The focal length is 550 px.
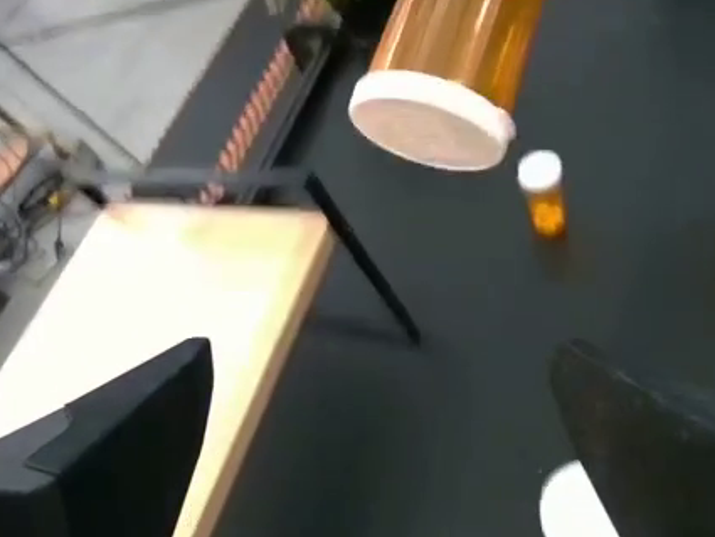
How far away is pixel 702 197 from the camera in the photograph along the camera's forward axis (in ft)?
1.235

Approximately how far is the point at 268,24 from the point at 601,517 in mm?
2578

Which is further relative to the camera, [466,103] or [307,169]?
[307,169]

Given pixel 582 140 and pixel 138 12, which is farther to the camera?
pixel 138 12

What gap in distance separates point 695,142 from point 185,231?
363 millimetres

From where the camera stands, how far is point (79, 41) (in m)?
3.332

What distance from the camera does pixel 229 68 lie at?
238.4cm

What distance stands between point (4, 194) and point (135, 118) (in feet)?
2.355

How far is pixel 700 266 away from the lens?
35.2cm

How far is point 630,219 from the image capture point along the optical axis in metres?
0.388

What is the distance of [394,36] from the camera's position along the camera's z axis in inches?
6.51

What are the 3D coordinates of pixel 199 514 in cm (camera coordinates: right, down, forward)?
(-6.7, 10.4, 22.6)

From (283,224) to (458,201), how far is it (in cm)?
20.1

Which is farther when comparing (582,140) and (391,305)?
(582,140)

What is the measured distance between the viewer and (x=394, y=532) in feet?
1.094

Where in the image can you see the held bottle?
[433, 120]

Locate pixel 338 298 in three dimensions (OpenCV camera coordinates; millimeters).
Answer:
(-16, 25, 451)

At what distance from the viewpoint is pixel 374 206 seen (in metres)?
0.492
